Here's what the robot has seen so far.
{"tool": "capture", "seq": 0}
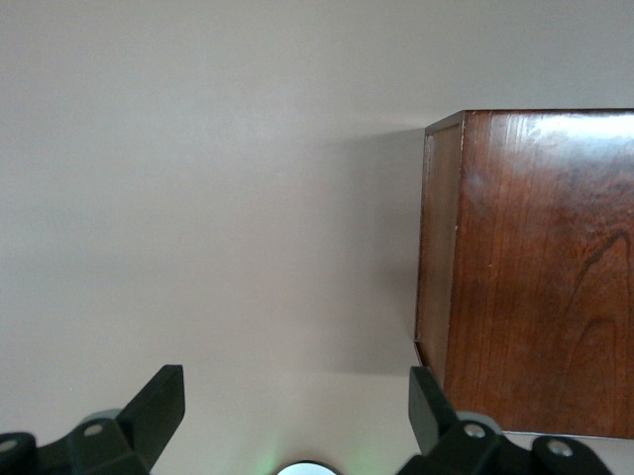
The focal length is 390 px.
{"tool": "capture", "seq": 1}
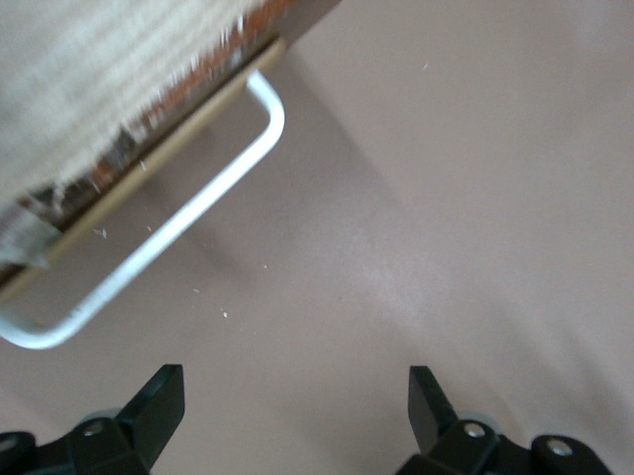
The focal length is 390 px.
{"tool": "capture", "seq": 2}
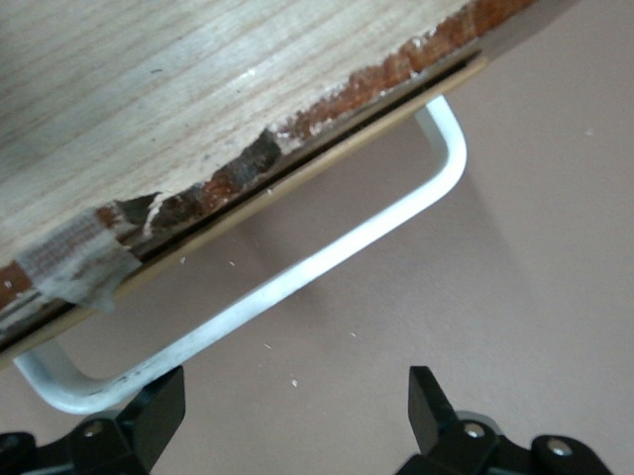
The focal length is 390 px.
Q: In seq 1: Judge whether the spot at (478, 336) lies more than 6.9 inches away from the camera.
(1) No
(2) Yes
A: (2)
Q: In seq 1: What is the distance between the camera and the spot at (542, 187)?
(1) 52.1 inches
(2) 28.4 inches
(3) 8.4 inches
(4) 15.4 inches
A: (4)
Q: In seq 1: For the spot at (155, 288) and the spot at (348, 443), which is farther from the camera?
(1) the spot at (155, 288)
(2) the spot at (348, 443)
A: (2)
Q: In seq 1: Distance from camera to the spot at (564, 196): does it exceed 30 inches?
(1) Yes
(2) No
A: (2)
